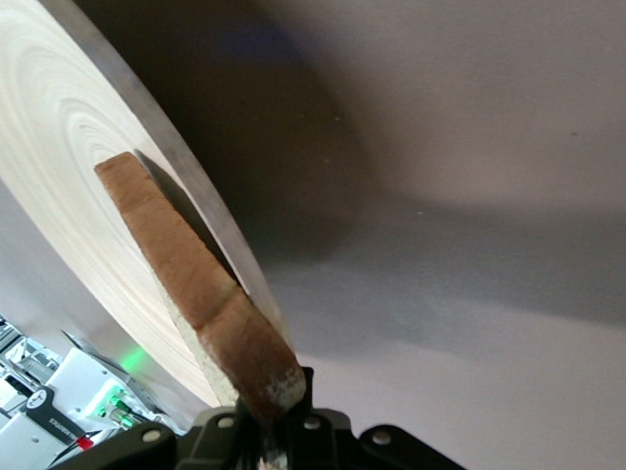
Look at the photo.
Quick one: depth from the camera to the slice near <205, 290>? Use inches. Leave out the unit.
4.9
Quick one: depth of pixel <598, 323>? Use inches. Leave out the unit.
6.3
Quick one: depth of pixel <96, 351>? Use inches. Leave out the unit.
31.0
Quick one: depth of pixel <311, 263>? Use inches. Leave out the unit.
9.1
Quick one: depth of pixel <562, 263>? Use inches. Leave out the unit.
5.9
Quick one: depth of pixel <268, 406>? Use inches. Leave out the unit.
4.7
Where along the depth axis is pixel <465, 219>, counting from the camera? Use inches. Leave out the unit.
6.3
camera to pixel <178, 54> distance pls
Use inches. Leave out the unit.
7.1
